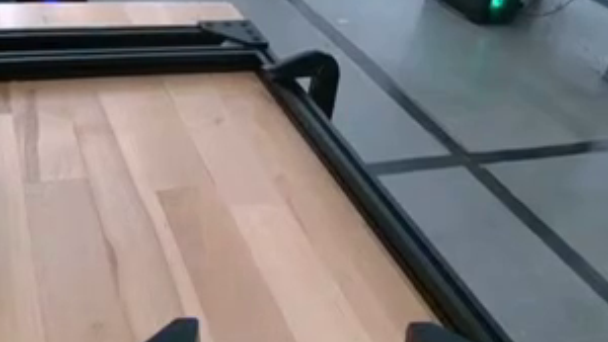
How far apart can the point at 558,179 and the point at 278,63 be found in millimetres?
1951

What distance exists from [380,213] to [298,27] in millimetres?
2778

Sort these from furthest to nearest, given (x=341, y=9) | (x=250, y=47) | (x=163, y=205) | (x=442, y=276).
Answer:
(x=341, y=9) → (x=250, y=47) → (x=163, y=205) → (x=442, y=276)

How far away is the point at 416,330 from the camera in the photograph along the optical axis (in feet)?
0.336

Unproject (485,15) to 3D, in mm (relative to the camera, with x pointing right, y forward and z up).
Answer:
(941, 3635, 809)

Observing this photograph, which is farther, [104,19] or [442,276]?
[104,19]

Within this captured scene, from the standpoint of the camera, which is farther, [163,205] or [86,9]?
[86,9]

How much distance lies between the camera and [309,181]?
53.3cm

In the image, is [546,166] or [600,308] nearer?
[600,308]

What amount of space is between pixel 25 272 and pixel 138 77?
287 millimetres

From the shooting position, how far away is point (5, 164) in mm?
484

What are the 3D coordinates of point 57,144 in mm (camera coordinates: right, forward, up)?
(-199, 519, 21)

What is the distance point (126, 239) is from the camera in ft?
1.431

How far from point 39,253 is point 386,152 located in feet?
6.474

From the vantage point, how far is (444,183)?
87.50 inches

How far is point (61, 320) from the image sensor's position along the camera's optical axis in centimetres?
36.6

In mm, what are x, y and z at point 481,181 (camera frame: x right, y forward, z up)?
(591, 2273, -38)

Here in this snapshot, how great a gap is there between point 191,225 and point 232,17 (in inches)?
14.72

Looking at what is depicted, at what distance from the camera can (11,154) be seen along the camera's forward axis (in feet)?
1.625

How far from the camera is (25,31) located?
0.638 m

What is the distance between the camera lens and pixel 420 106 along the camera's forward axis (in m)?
2.679

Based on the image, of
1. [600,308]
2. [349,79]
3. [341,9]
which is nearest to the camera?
[600,308]

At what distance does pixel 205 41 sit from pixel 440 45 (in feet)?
8.851
